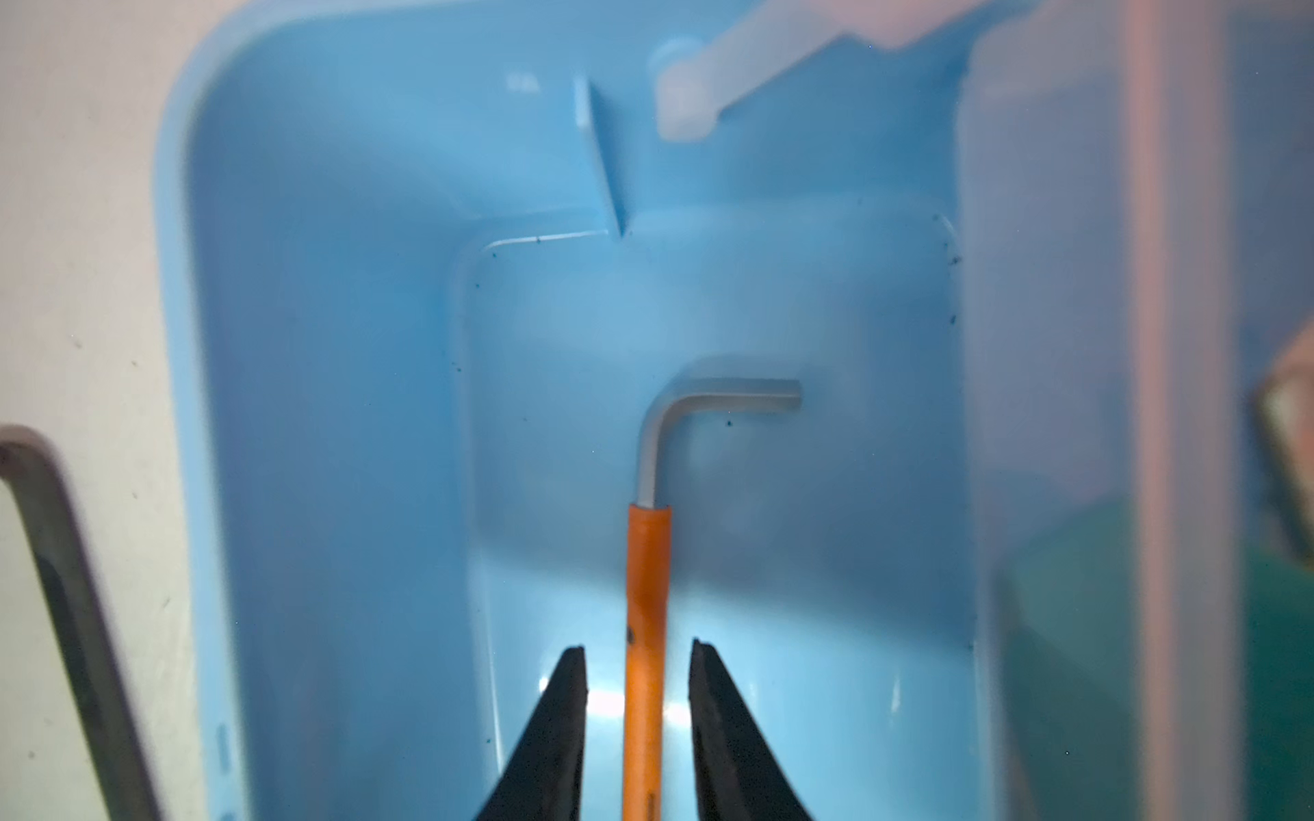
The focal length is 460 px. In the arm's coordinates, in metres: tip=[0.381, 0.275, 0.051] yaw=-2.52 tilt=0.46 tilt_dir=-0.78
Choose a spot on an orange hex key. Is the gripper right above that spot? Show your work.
Orange hex key: pixel (645, 569)
Spot straight below the gripper: (632, 627)
Error right in the image: about 0.002 m
Error up in the image: about 0.013 m
Image right, in the arm's axes = (cos(yaw), sin(yaw)) = (cos(-2.52), sin(-2.52)) = (-0.813, -0.582)
Image up, in the arm's axes = (-sin(yaw), cos(yaw)) = (0.582, -0.813)
Move = error right * image right + error up * image up = 0.002 * (-0.813, -0.582) + 0.013 * (0.582, -0.813) = (0.006, -0.012) m
New position = tip + move = (0.381, 0.275) + (0.006, -0.012) = (0.387, 0.263) m
Distance to move = sqrt(0.006^2 + (-0.012)^2) = 0.013 m
Lined up (within 0.02 m)? 0.013 < 0.02, so yes
